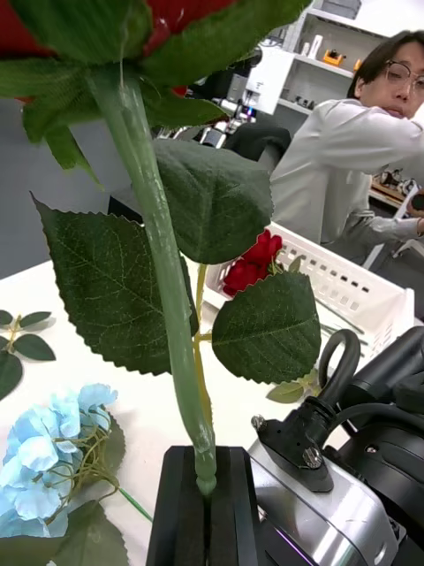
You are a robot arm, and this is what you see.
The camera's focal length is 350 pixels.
**Question:** What is the depth value of the spot at pixel (36, 302)?
**Answer:** 53 centimetres

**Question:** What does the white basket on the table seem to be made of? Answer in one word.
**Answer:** Plastic

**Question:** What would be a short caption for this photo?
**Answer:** Robot gripper holding a flower stem

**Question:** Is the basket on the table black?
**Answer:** No, the basket is white.

**Question:** Is the spot at pixel (169, 413) further away from the camera than the spot at pixel (15, 294)? (yes/no)
**Answer:** no

**Question:** Distance from camera: which is greater, the spot at pixel (130, 397) or the spot at pixel (15, 240)?
**Answer:** the spot at pixel (15, 240)

**Question:** does the red rose at (257, 262) exceed 120 centimetres in distance from the camera
(yes/no)
**Answer:** no

